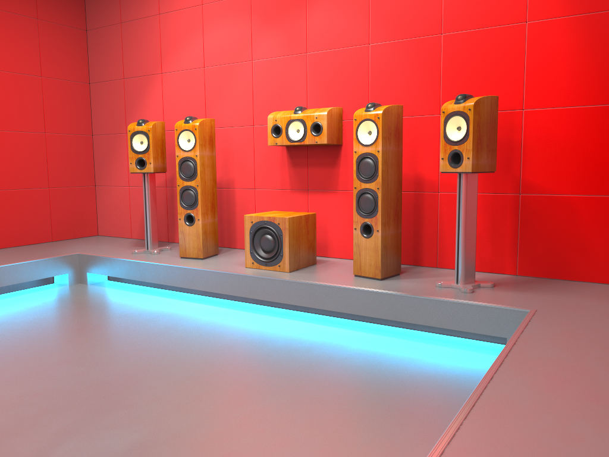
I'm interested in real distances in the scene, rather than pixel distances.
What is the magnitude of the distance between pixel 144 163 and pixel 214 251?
994mm

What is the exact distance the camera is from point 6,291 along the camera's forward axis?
3986 millimetres

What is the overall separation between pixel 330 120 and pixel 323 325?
4.62 ft

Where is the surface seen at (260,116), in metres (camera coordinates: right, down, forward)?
(-0.34, -0.88, 4.13)

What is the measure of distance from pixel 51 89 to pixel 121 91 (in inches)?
24.0

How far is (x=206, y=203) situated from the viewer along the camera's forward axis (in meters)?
3.92

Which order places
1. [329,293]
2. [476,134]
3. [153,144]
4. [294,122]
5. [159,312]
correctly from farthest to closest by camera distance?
1. [153,144]
2. [294,122]
3. [159,312]
4. [329,293]
5. [476,134]

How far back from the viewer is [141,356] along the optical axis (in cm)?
262

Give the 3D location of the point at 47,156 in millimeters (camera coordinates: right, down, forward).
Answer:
(-2359, -663, 4837)

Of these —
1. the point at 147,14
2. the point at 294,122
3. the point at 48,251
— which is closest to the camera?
the point at 294,122

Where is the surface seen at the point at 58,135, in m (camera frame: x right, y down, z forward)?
(-2.29, -0.86, 4.92)

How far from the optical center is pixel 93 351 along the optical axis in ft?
8.88

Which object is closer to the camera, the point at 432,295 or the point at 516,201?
the point at 432,295

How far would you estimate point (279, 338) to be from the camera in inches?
113

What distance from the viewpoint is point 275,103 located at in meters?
4.05

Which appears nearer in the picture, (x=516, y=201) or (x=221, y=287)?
(x=516, y=201)

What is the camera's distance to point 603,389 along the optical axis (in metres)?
1.61

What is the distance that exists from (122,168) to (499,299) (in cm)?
373

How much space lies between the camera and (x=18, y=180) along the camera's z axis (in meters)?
4.62

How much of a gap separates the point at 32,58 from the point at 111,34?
726 millimetres

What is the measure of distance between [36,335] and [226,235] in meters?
1.79

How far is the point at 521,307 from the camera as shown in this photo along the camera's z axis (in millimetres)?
2511

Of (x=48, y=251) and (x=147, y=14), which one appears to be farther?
(x=147, y=14)
